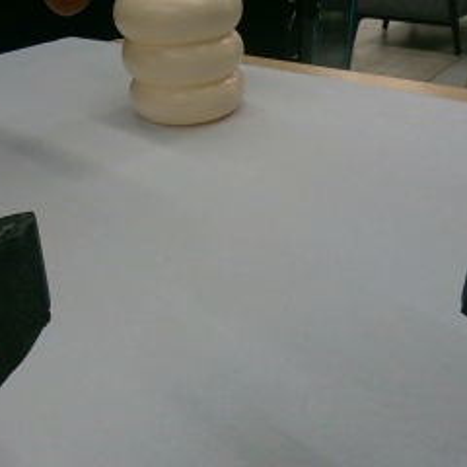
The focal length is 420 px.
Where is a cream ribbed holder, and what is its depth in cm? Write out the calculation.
Position in the image: (183, 43)
Opposite edges: (125, 62), (238, 62)
Apparent size = 238 − 125 = 113 px
True size ≈ 9.1 cm
Distance = focal length × true size / apparent size = 420 × 9.1 / 113 = 33.8 cm
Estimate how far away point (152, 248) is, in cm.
22.7
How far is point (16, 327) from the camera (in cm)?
7.8
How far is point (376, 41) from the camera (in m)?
3.324
